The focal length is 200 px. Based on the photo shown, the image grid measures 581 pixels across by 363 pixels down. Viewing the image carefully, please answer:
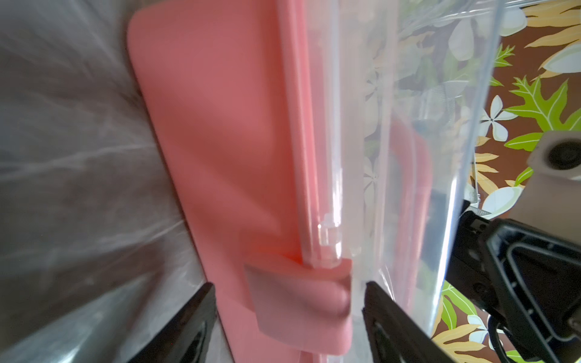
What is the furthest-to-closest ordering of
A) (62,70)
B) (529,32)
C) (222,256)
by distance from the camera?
(529,32) → (222,256) → (62,70)

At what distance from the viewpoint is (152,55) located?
0.253 ft

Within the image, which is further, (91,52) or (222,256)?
(222,256)

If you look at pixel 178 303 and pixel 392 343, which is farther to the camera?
pixel 178 303

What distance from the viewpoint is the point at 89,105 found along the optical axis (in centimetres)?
7.0

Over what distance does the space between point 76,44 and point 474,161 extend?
0.703m

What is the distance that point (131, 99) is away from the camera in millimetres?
84

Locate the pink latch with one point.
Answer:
(295,302)

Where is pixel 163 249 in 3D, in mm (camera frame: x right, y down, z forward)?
(-60, 31, 97)

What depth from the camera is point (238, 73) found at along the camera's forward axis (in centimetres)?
6.9

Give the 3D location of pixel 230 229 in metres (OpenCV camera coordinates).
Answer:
(-0.028, 0.023, 0.098)

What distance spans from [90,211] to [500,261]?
0.194m

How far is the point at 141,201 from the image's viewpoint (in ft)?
0.286

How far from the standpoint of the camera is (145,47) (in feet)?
0.252

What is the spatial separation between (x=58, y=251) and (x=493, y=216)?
743 mm

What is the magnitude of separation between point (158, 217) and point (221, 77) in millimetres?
66

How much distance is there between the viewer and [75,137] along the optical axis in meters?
0.066

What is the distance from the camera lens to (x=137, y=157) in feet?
0.281
